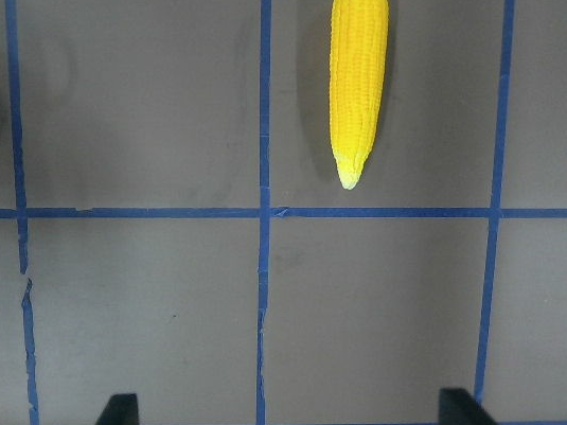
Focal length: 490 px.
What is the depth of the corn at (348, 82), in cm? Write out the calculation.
Real size ≈ 5.0 cm
Edge pixels: (328, 81), (383, 84)
Size in pixels = √((383 - 328)² + (84 - 81)²) = 55 px
Distance = focal length × real size / size in pixels = 490 × 5.0 / 55 = 44.5 cm
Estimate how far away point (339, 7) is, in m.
0.442
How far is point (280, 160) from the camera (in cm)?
49.6
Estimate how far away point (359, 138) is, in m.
0.455
